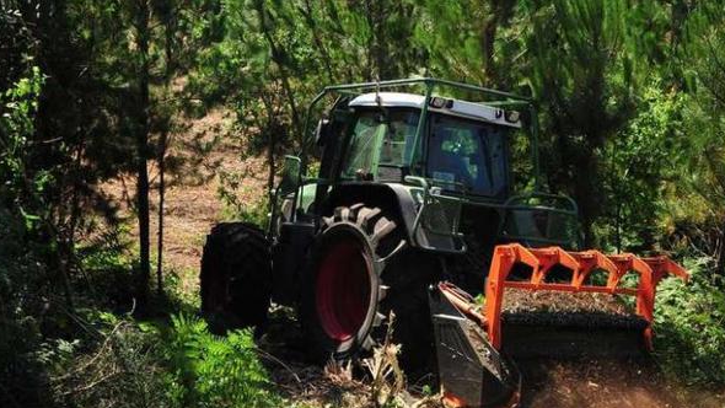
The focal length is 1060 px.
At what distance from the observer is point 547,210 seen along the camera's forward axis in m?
8.24

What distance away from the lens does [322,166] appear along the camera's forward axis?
9474mm

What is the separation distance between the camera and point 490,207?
328 inches

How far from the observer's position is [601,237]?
37.4ft

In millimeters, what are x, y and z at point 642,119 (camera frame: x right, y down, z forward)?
(3007, -904, 11188)

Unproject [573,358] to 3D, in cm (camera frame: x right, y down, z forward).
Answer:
(144, 105, 717)

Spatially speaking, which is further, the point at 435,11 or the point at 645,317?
the point at 435,11

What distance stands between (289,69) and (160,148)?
150 inches

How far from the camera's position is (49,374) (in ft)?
17.8

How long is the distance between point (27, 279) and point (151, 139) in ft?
18.3

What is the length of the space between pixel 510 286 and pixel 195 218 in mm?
11266

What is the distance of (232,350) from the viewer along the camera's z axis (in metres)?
6.33

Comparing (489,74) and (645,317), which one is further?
(489,74)

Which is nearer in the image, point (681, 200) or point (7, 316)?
point (7, 316)

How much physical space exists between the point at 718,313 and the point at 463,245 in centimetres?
300

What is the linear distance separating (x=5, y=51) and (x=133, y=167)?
383cm

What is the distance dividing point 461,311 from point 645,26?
7.60 metres

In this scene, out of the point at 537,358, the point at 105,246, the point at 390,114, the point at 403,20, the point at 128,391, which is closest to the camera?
the point at 128,391

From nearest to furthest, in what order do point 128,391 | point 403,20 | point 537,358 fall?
1. point 128,391
2. point 537,358
3. point 403,20

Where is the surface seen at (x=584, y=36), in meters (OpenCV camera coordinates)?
(2.13, -1.61, 10.00)

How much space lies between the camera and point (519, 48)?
10.7 m

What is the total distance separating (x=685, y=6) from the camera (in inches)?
592

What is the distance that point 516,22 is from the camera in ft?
35.4
